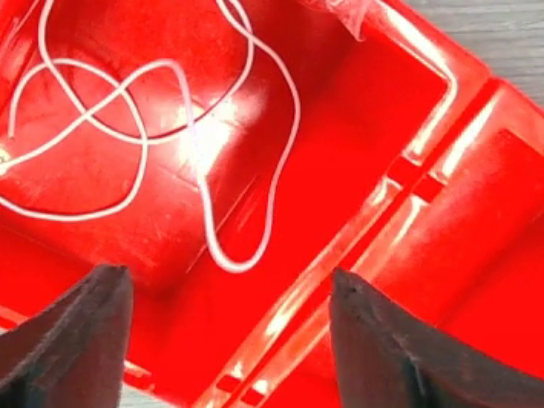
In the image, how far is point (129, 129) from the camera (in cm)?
23.1

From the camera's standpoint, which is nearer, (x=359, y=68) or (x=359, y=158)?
(x=359, y=158)

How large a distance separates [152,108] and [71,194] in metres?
0.049

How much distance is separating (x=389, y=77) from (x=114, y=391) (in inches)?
4.59

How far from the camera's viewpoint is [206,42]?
0.220 meters

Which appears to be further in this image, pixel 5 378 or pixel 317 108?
pixel 317 108

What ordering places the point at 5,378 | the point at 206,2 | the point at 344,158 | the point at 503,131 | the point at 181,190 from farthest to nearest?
the point at 181,190 > the point at 206,2 > the point at 344,158 > the point at 503,131 > the point at 5,378

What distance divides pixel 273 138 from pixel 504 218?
112 mm

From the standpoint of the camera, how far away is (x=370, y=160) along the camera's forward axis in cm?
17.6

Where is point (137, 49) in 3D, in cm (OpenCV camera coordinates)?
(-4.9, -5.6, 21.8)

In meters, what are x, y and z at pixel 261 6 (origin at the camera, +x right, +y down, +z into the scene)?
(-0.004, -0.071, 0.217)

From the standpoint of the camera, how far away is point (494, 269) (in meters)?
0.276

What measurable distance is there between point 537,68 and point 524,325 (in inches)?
4.10

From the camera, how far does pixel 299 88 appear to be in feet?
0.761

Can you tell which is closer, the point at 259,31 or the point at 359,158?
the point at 359,158

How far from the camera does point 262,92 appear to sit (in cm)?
23.2

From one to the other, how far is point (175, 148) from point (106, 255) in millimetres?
57

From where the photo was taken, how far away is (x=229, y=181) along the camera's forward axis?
245 millimetres

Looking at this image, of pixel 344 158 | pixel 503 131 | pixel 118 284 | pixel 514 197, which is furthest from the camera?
pixel 514 197

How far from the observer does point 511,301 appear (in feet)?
0.853

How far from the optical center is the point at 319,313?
185mm

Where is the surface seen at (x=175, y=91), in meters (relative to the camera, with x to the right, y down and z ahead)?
(-0.037, -0.043, 0.226)

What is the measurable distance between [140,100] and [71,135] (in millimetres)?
30
